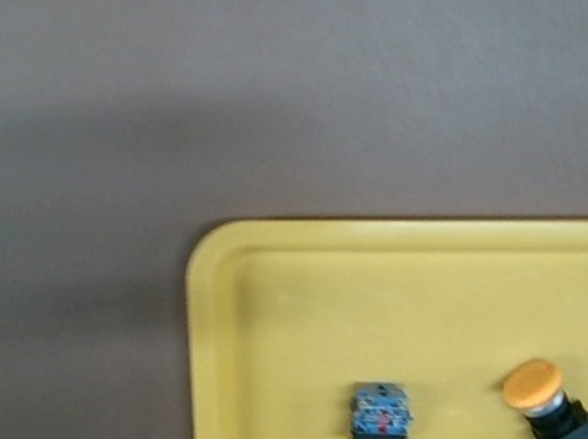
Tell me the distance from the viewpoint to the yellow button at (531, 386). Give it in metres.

0.422

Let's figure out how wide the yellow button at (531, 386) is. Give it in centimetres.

3.6

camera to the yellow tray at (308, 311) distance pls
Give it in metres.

0.435

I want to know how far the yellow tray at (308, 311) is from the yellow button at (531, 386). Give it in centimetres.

14.4

